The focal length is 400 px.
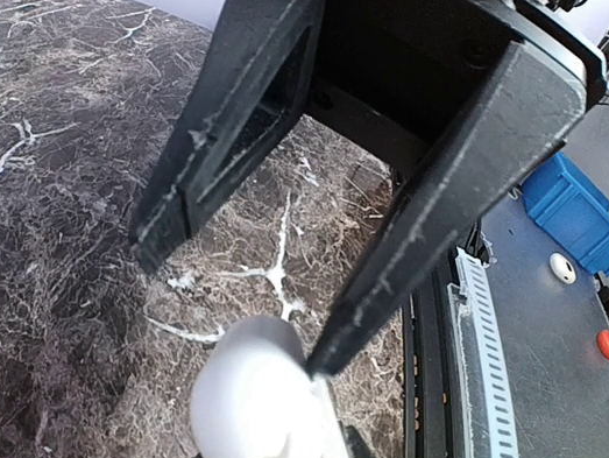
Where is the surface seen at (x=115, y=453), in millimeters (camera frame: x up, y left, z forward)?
(-49, 40, 71)

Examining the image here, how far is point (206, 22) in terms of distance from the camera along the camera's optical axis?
0.61 metres

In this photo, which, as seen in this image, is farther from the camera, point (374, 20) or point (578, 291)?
point (578, 291)

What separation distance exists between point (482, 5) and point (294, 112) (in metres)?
0.06

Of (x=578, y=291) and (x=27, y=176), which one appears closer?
(x=27, y=176)

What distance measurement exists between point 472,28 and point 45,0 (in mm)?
588

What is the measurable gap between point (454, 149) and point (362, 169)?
39.3 centimetres

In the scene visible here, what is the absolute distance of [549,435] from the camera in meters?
0.30

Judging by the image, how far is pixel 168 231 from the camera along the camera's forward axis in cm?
7.5

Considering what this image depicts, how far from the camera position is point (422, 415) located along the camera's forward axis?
0.842 ft

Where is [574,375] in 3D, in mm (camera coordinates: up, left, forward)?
(-173, -329, 386)

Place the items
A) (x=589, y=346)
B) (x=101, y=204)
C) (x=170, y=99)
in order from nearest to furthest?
(x=101, y=204)
(x=170, y=99)
(x=589, y=346)

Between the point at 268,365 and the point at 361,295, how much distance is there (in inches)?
0.85

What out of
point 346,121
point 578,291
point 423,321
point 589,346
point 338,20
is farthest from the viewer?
point 578,291

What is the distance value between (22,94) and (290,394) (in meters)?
0.35

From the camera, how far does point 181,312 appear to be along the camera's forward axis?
0.740 ft

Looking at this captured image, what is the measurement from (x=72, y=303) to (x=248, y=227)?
0.14m

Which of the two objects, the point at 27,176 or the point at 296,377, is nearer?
the point at 296,377

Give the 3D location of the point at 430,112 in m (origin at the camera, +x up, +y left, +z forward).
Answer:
(0.034, -0.037, 0.110)

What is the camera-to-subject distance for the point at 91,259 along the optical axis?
0.713ft

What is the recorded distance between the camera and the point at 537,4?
0.265 ft

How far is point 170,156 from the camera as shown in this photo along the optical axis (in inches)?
2.74

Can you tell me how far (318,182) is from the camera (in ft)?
1.28
